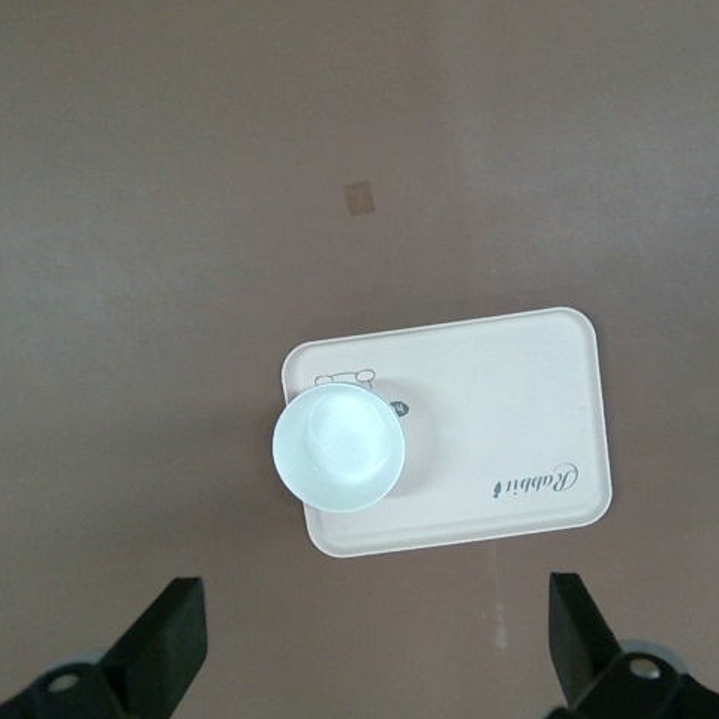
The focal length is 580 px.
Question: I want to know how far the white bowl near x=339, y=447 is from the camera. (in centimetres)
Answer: 56.3 cm

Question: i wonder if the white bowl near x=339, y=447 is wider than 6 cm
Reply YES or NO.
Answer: YES

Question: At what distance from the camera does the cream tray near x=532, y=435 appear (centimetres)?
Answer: 57.6 cm

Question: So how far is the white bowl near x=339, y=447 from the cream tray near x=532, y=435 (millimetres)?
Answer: 191 mm

